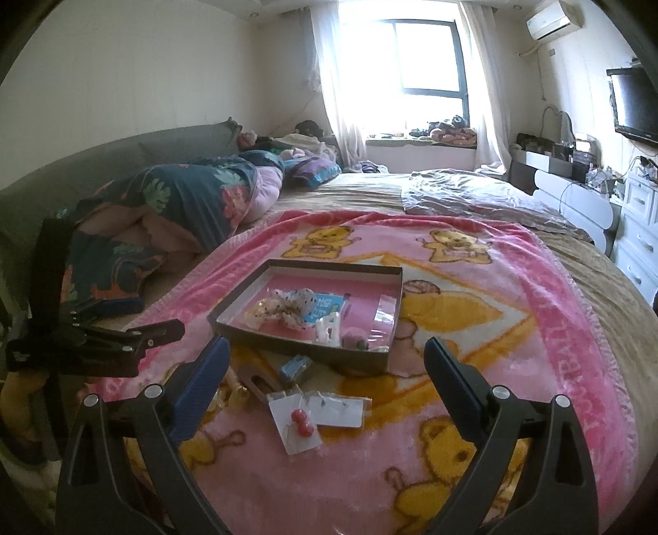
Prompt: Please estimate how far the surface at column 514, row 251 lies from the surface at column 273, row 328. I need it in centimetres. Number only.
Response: 63

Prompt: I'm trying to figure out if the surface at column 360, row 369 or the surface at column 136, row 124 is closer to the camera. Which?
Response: surface at column 360, row 369

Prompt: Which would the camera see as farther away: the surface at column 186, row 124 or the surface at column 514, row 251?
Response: surface at column 186, row 124

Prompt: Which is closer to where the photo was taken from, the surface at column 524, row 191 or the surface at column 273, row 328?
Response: surface at column 273, row 328

